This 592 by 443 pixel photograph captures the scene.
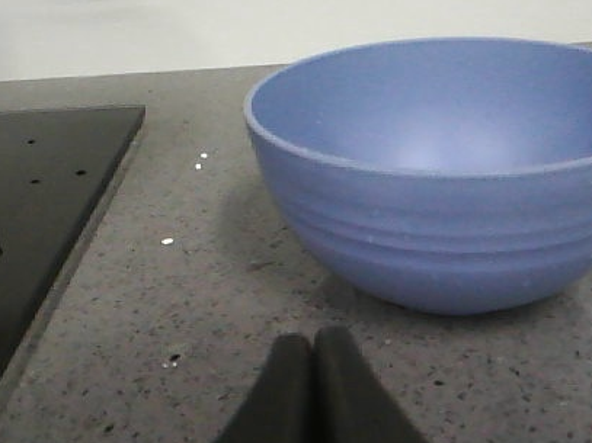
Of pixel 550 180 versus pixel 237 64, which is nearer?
pixel 550 180

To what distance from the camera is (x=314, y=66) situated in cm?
30.3

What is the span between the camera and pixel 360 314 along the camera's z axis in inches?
10.37

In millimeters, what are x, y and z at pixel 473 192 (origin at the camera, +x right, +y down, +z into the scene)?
(48, -8, 189)

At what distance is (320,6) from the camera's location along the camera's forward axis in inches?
22.13

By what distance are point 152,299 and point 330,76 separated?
0.399 ft

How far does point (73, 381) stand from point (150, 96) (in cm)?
30.6

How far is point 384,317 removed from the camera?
0.858 ft

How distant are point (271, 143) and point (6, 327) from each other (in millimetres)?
121

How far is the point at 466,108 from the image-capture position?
1.054 feet

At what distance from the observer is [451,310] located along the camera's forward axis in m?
0.234

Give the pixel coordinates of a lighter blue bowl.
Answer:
(464, 167)

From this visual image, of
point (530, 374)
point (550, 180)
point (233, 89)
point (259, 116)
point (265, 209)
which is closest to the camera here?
point (550, 180)

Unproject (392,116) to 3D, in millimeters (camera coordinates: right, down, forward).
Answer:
(44, -48, 326)

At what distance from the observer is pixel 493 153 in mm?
321

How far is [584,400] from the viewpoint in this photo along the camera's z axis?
217 mm

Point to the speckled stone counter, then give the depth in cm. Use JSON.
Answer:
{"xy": [211, 337], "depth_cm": 25.8}

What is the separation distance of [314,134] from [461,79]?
0.239ft

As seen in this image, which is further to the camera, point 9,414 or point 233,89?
point 233,89
